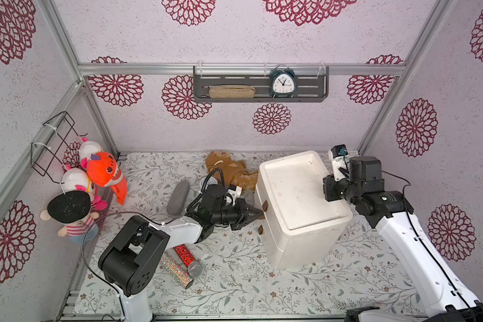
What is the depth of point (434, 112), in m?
0.856
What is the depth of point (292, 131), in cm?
120.3
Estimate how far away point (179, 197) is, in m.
1.045
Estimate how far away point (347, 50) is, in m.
0.915
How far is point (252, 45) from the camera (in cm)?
90.2
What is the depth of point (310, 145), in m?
1.265
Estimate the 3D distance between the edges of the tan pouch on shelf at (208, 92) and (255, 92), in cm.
16.6
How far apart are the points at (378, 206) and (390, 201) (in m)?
0.033
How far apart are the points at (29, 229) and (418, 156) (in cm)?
128.2
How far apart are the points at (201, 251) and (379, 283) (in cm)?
60.4
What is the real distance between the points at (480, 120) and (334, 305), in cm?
66.4
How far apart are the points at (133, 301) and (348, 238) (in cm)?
76.8
